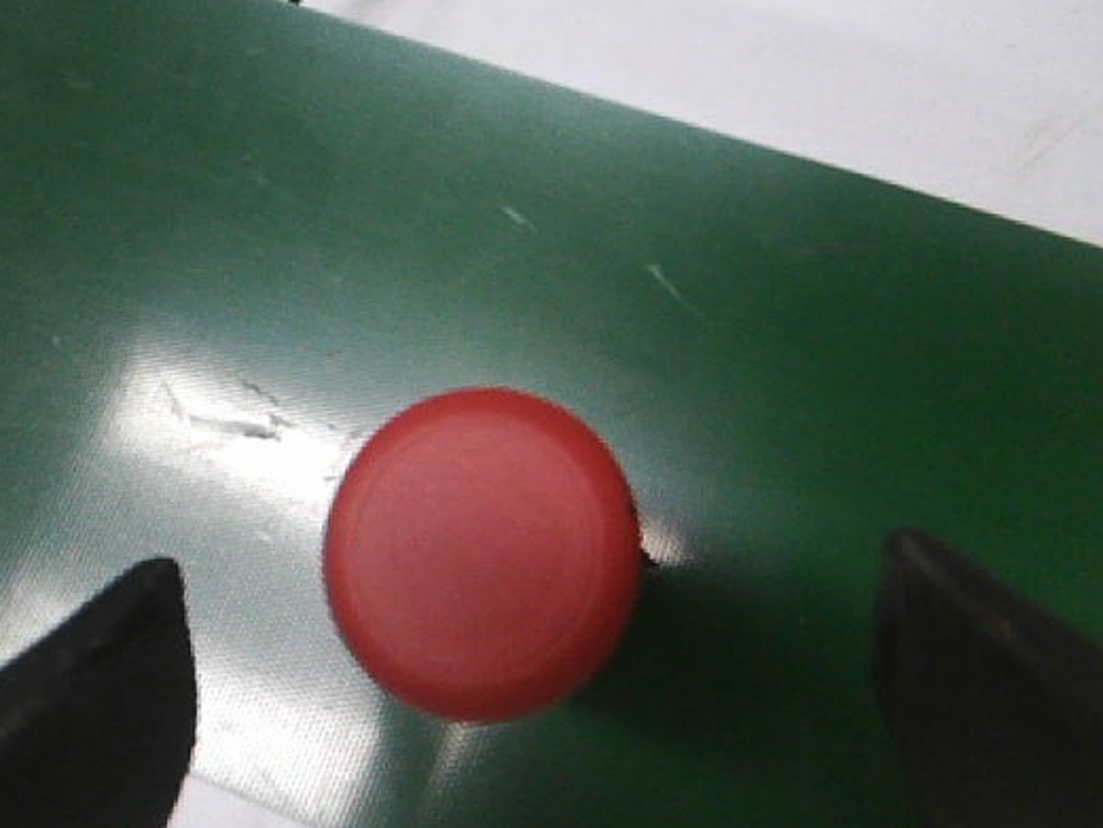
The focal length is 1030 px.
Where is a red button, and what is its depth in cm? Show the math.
Location: (483, 545)
Edge pixels: (482, 390), (482, 721)
Size in the image = 721 - 390 = 331 px
Actual size: about 3.5 cm
Distance = focal length * actual size / size in the image = 1030 * 3.5 / 331 = 10.9 cm
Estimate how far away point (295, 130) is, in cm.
22.0
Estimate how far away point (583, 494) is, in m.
0.11
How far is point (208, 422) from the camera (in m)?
0.21
